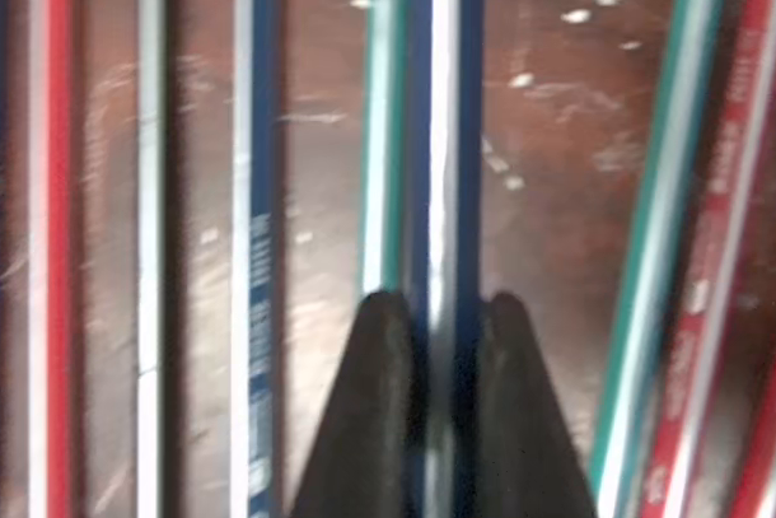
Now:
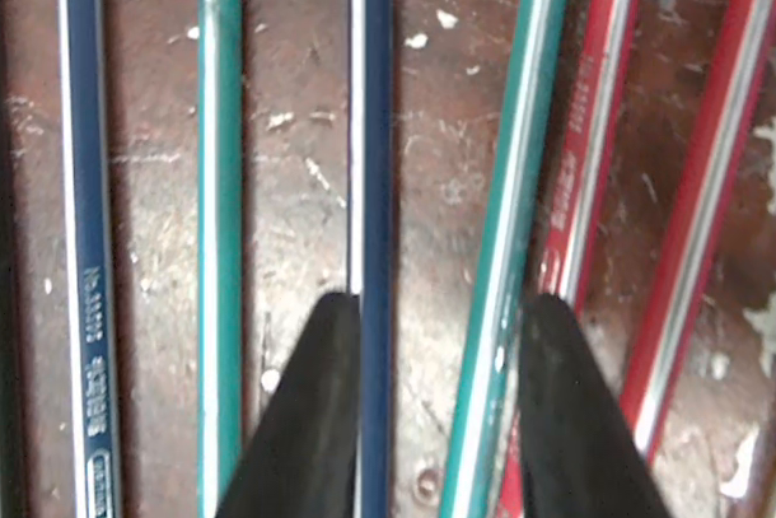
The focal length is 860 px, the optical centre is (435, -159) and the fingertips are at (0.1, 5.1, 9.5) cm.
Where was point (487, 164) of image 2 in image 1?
[643, 135]
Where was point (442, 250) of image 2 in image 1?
[596, 214]
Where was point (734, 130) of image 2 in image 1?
out of view
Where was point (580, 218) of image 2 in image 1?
[742, 184]
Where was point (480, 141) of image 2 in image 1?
[635, 113]
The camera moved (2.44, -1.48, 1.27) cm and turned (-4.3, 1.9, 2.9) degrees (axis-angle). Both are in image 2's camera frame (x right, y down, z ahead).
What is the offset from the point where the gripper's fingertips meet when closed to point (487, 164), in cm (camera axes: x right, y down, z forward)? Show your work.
Match in image 1: (643, 135)
Lens distortion: small
Corrected for the turn = (643, 135) rotated by (4.3, -1.9, -2.9) degrees = (621, 53)
Shift in x = 621 - 487 = 134 px
Pixels from centre = 621 - 435 = 186 px
Depth = (focal length × move right - pixels from centre × move ahead) / shift = (860 × 2.44 - 186 × 1.27) / 134 = (2098.4 - 236.22) / 134 = 1862.18 / 134 = 13.9 cm
Right of the camera ≈ 0.8 cm
Down from the camera ≈ 4.9 cm
Offset = (right, down, depth) - fingertips = (0.8, 4.9, 13.9) - (0.1, 5.1, 9.5) = (0.7, -0.2, 4.4) cm
Between the fingers? no
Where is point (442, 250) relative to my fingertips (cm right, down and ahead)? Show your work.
Match in image 1: (596, 214)
Lens distortion: small
Corrected for the turn = (596, 214) rotated by (4.3, -1.9, -2.9) degrees = (579, 130)
Shift in x = 579 - 442 = 137 px
Pixels from centre = 579 - 435 = 144 px
Depth = (focal length × move right - pixels from centre × move ahead) / shift = (860 × 2.44 - 144 × 1.27) / 137 = (2098.4 - 182.88) / 137 = 1915.52 / 137 = 14.0 cm
Right of the camera ≈ 0.1 cm
Down from the camera ≈ 6.2 cm
Offset = (right, down, depth) - fingertips = (0.1, 6.2, 14.0) - (0.1, 5.1, 9.5) = (0.0, 1.1, 4.5) cm
Between the fingers? no
